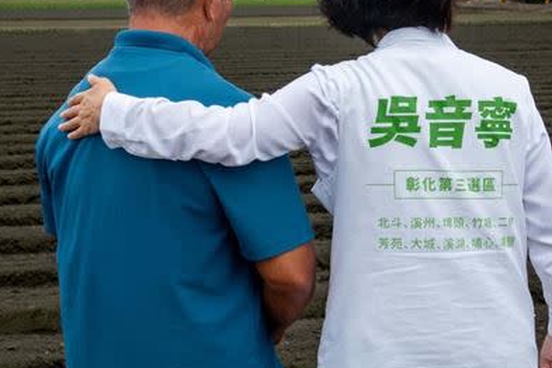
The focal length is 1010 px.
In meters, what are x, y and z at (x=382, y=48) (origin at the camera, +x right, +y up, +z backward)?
(0.19, 0.24, -1.76)

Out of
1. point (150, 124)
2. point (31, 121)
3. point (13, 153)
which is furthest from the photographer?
point (31, 121)

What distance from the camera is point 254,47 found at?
1968 centimetres

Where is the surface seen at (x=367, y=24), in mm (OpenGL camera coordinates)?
(163, 285, -1797)

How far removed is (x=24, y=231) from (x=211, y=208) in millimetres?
4659

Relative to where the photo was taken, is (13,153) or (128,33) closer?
(128,33)

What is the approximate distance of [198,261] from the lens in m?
1.67

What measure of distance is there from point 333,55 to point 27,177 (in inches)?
406

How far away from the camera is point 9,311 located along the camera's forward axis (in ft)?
15.5

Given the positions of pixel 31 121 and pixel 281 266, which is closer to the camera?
pixel 281 266

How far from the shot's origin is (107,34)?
24.7 metres

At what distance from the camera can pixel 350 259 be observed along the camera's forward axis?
5.63 ft

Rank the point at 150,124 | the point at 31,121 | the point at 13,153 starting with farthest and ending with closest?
the point at 31,121 > the point at 13,153 > the point at 150,124

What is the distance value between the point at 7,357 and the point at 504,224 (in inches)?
115

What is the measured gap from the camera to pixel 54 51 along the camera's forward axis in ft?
63.2

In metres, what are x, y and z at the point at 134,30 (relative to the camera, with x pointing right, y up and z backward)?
(-0.25, 0.27, -1.79)

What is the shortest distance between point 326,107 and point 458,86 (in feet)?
0.74

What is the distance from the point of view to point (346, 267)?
172 cm

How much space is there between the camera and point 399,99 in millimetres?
1680

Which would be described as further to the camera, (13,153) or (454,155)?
(13,153)

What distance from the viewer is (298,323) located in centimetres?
464

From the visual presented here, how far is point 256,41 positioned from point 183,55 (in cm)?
1979

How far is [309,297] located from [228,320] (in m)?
0.17
